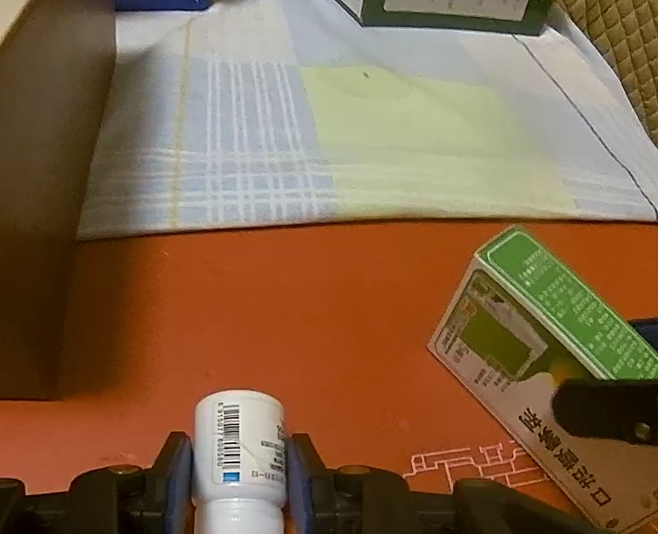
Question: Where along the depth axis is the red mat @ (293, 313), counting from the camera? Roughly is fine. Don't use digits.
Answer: Twenty-three centimetres.

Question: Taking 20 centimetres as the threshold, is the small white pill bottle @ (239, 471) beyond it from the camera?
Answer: No.

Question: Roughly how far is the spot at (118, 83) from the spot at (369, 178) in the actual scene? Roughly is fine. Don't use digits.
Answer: Sixteen centimetres.

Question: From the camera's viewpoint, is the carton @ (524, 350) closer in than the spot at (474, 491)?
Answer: No.

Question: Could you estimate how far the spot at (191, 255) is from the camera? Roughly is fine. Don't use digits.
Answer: Twenty-four centimetres.

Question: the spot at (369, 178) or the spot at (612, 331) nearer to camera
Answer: The spot at (612, 331).

